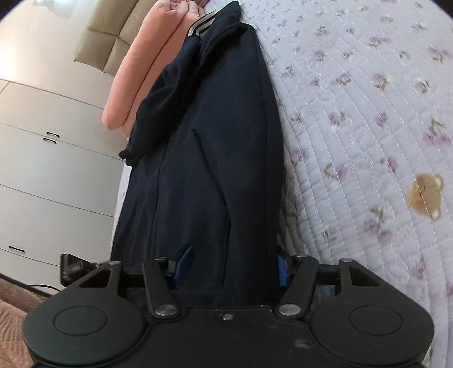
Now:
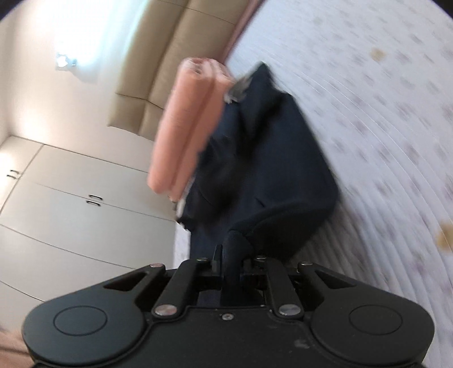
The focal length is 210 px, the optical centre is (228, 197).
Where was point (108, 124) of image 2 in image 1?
[74, 60]
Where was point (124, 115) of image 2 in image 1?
[92, 50]
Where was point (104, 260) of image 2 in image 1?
[55, 200]
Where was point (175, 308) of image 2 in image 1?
on the gripper
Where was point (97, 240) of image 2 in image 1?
[49, 179]
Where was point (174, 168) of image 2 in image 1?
[128, 104]
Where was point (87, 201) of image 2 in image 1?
[44, 139]
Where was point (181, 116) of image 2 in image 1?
[142, 49]
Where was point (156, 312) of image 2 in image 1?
on the gripper
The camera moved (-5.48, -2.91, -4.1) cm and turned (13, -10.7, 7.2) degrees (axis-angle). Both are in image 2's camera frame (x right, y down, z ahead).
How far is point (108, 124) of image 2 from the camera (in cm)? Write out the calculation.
Same point in image 1: (74, 60)
Lens distortion: too large to triangulate
Depth ~ 122.5 cm
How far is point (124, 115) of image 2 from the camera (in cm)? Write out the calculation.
Same point in image 1: (92, 50)
Lens distortion: too large to triangulate
Depth ~ 119.4 cm
